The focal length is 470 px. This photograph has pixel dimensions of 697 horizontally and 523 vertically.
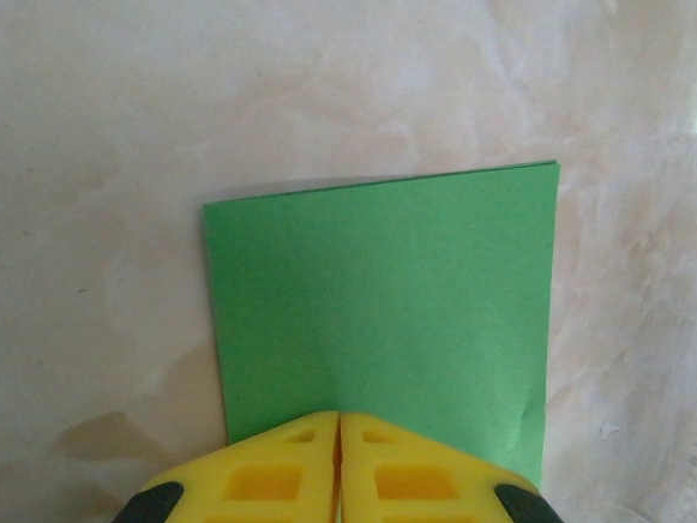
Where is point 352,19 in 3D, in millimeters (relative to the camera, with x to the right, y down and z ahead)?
(1, -42, 81)

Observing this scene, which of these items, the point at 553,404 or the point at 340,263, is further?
the point at 553,404

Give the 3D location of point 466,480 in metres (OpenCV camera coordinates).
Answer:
(0.016, 0.030, 0.066)

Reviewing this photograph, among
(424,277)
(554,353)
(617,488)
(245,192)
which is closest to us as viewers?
(245,192)

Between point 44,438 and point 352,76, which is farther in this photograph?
point 352,76

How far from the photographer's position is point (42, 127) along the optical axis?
5.7 centimetres

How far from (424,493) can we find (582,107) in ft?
0.361

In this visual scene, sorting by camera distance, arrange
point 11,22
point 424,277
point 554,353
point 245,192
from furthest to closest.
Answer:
point 554,353, point 424,277, point 245,192, point 11,22

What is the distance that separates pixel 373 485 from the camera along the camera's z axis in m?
0.065

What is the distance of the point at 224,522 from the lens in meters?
0.058

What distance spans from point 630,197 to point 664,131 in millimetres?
30

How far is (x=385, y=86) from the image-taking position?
8.8cm

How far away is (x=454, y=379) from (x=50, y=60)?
0.100 metres

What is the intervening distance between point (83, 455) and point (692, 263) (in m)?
0.231

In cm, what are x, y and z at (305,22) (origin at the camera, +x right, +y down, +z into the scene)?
(-0.7, -3.9, 7.6)

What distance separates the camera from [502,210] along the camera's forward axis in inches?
4.52

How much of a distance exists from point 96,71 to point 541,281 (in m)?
0.116

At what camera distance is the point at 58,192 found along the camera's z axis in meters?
0.059

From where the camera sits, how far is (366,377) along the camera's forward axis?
0.317 feet

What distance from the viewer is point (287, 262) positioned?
81 mm

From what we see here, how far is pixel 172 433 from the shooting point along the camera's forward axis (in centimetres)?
7.3

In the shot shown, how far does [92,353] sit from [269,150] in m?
0.040

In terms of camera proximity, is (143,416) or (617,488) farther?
(617,488)
